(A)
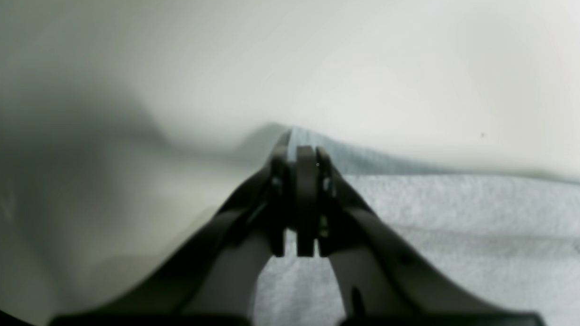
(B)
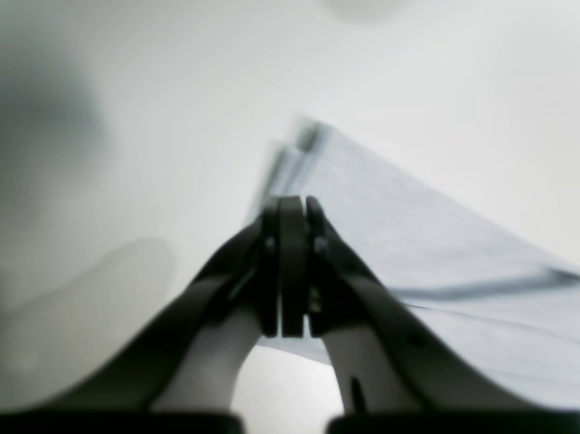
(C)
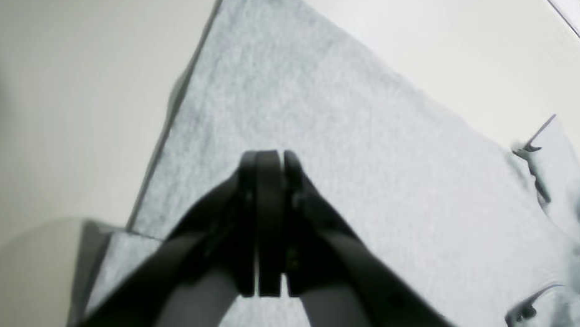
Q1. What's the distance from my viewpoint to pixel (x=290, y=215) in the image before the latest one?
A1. 10.5 cm

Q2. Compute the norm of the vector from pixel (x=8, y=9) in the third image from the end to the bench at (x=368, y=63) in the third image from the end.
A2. 38.4 cm

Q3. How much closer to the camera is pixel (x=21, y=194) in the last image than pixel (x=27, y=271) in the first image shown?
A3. 5.3 cm

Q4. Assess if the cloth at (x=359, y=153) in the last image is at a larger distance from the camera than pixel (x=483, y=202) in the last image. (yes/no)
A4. no

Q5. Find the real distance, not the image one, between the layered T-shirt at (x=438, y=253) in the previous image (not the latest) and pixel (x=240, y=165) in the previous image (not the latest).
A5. 16.6 cm

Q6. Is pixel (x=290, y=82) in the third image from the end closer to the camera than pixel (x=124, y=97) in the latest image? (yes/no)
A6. no

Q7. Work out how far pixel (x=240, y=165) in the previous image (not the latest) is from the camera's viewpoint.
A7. 22.8 cm

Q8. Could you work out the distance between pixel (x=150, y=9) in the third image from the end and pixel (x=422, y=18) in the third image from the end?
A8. 29.1 cm

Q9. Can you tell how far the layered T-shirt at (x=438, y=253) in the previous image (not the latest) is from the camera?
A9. 25.7 cm

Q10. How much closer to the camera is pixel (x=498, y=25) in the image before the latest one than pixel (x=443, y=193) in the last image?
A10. 7.1 cm

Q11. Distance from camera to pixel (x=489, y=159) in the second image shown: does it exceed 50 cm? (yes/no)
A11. no

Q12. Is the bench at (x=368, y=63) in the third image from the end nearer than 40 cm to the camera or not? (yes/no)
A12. yes

